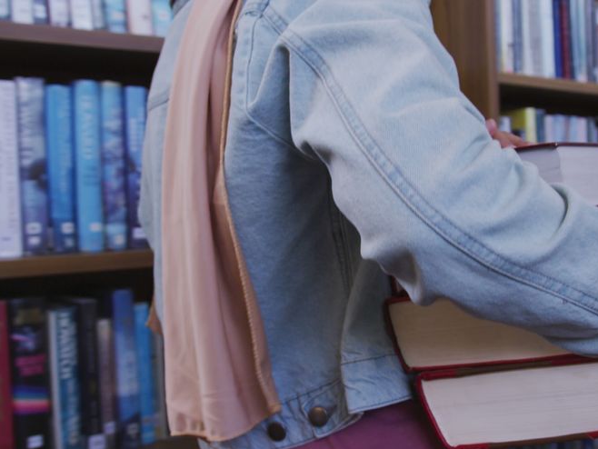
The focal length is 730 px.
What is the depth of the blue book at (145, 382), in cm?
110.4
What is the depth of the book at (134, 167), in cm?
107.3
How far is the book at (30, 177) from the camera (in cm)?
99.2
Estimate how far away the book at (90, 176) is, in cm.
103.1
